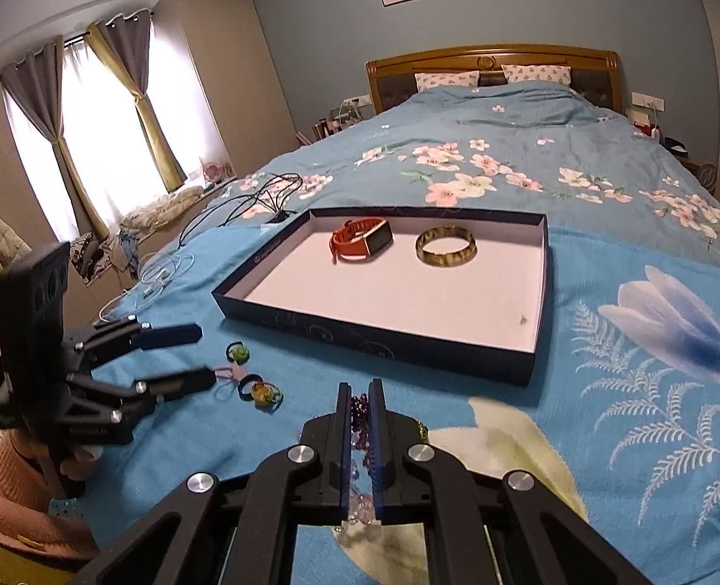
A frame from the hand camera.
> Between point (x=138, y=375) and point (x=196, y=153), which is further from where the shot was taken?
point (x=196, y=153)
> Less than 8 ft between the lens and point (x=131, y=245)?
Yes.
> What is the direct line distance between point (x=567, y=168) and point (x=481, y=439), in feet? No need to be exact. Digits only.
3
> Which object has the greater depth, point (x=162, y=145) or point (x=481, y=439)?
point (x=162, y=145)
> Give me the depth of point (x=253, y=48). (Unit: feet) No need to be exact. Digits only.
7
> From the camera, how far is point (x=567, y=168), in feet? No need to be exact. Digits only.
2
